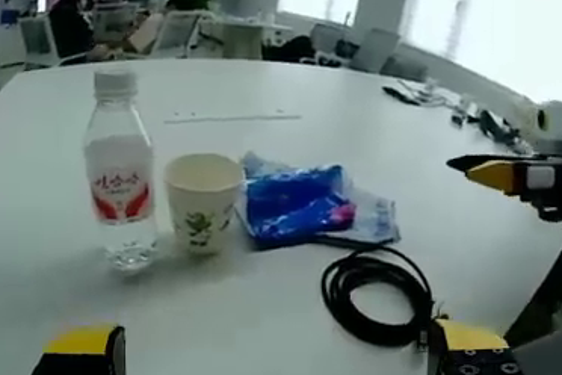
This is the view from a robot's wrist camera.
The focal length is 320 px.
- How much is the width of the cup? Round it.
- 2in
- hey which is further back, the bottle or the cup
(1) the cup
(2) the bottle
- 1
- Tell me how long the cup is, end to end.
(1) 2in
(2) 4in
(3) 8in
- 2
